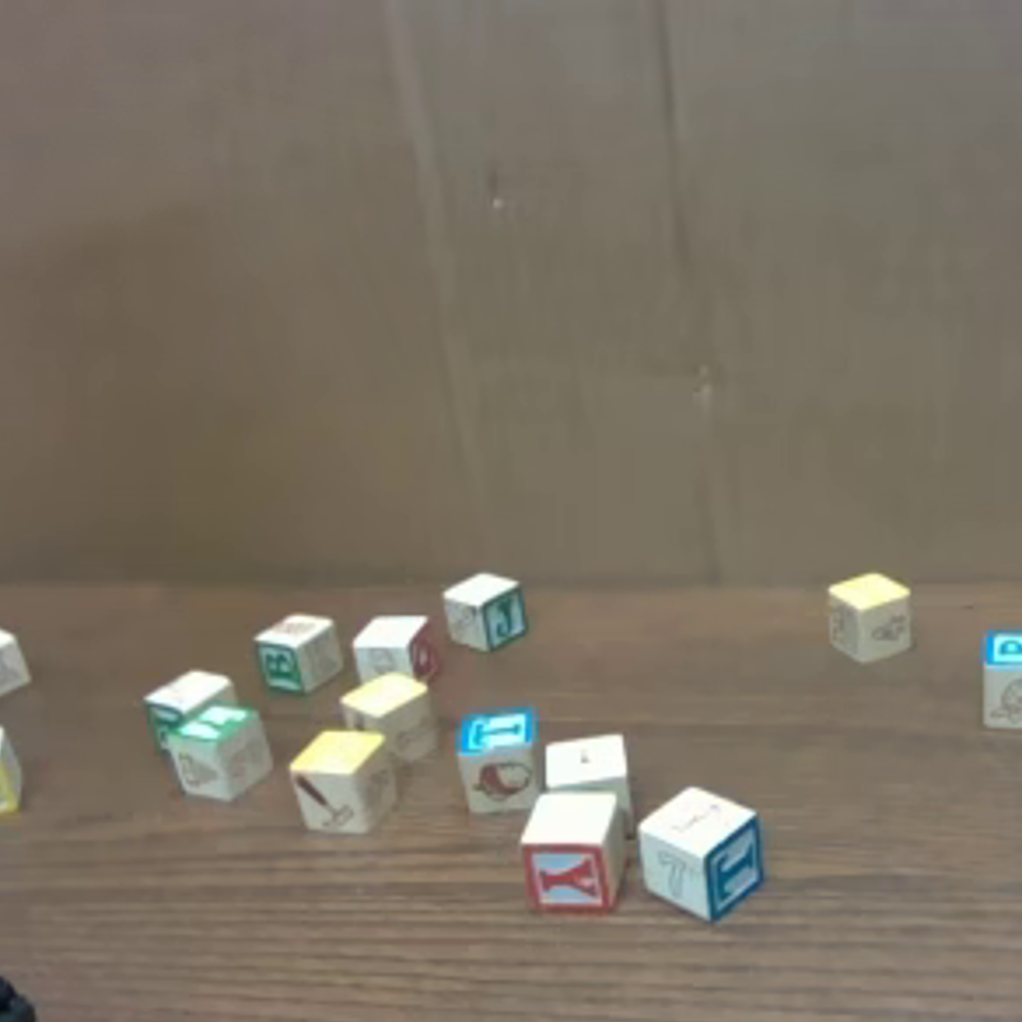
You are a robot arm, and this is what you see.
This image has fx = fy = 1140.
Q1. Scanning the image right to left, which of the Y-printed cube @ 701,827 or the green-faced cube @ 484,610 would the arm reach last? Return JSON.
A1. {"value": "the green-faced cube"}

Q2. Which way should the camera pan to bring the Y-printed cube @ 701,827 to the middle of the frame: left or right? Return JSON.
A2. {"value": "right"}

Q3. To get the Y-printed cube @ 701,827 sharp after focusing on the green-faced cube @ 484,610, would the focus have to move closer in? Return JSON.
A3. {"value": "yes"}

